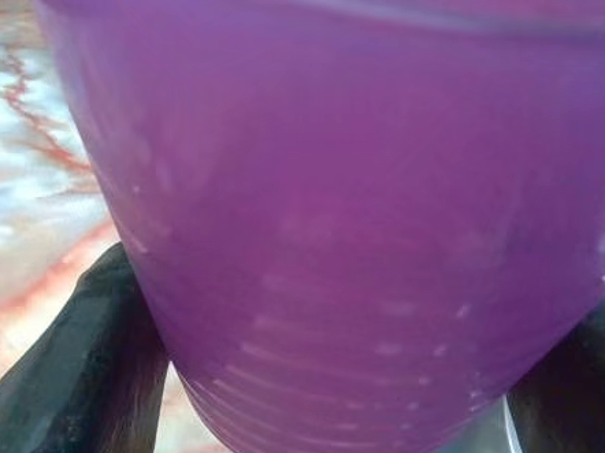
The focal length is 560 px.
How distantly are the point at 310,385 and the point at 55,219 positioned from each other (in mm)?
262

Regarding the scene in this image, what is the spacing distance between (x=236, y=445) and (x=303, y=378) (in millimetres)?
35

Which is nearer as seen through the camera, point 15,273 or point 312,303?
point 312,303

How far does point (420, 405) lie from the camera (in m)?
0.07

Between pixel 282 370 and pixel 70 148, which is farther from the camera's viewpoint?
pixel 70 148

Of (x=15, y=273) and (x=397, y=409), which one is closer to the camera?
(x=397, y=409)

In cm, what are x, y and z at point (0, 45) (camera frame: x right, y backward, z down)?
(-28.8, -52.4, -17.2)

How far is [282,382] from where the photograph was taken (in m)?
0.06

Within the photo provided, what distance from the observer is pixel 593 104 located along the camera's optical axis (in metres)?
0.05

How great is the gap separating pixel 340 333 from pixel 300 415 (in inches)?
0.74

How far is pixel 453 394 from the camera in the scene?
0.07 meters

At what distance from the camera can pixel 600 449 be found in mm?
63

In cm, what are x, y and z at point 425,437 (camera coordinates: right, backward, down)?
(1.7, -7.8, 3.0)

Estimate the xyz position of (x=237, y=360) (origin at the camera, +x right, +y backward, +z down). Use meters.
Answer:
(-0.008, -0.065, 0.016)

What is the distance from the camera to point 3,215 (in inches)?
11.44

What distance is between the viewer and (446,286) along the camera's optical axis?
0.06 metres

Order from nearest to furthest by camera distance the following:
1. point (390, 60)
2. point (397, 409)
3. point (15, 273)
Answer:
point (390, 60), point (397, 409), point (15, 273)

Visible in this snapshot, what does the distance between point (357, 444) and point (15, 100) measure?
0.43 metres

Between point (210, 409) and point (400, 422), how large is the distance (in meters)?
0.03

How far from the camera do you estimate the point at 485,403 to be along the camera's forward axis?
0.08 m

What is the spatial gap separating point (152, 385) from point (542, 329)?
50 millimetres

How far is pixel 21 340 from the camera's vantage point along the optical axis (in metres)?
0.22

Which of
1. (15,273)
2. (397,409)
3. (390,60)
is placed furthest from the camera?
(15,273)
